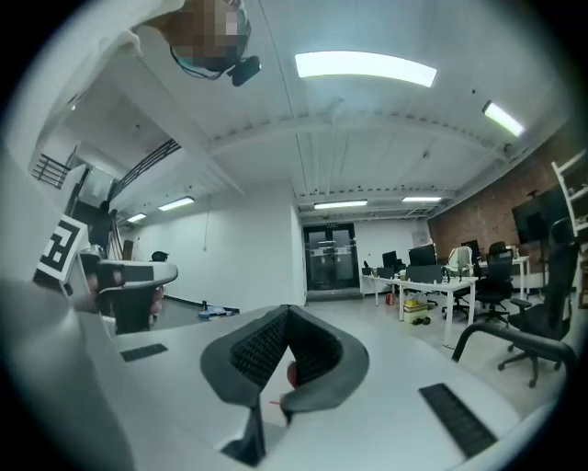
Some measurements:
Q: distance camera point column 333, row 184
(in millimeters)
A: 2849 mm
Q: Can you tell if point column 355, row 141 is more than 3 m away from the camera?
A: no
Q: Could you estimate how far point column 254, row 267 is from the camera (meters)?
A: 2.422 m
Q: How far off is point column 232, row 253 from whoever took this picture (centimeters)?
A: 254.5 cm
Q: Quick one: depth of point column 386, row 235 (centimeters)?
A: 418.7 cm
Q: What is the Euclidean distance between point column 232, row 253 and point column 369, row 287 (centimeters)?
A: 413.6 cm
